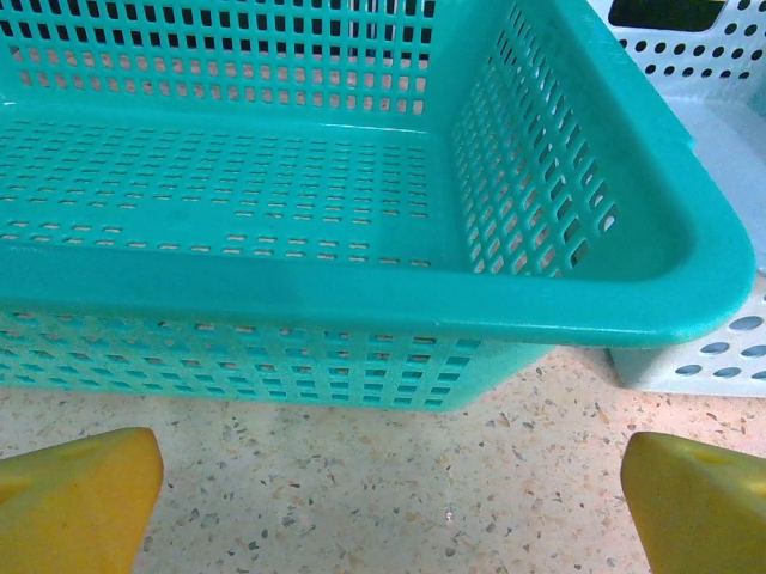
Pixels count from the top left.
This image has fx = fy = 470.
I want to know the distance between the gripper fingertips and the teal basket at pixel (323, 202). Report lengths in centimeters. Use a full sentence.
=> The Euclidean distance from the gripper fingertips to the teal basket at pixel (323, 202) is 17.7 centimeters.
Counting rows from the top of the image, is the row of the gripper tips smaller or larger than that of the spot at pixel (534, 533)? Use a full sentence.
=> The row number is smaller for the gripper tips.
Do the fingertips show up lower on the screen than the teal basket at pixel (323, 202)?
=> Yes.
